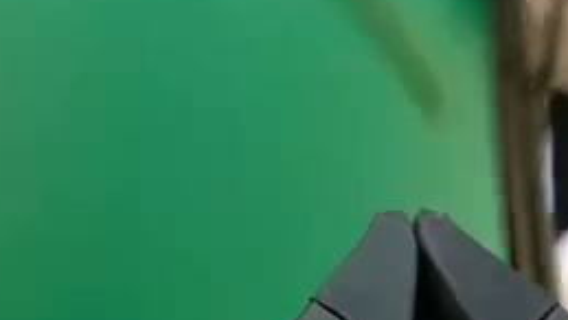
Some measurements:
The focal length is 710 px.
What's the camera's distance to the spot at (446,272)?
Approximately 0.082 meters.
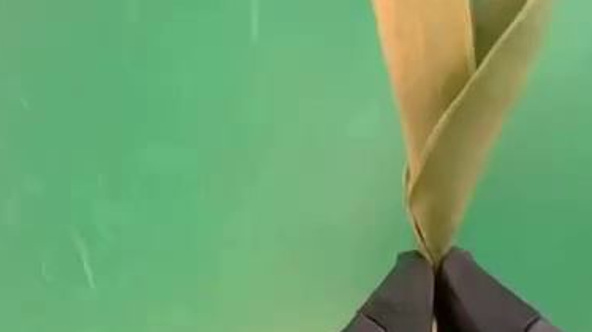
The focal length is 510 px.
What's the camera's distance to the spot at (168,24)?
Approximately 0.203 meters.
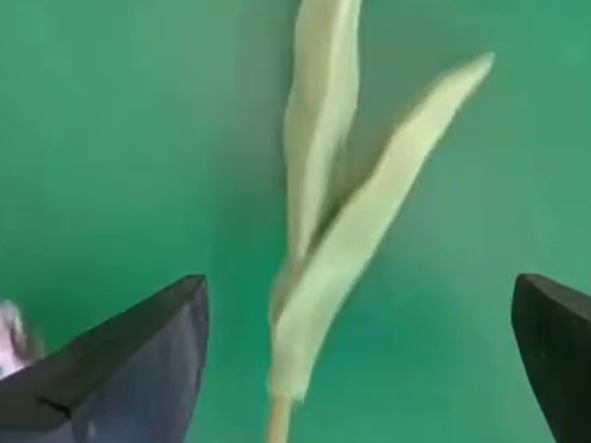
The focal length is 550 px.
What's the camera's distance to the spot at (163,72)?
Approximately 0.149 meters.
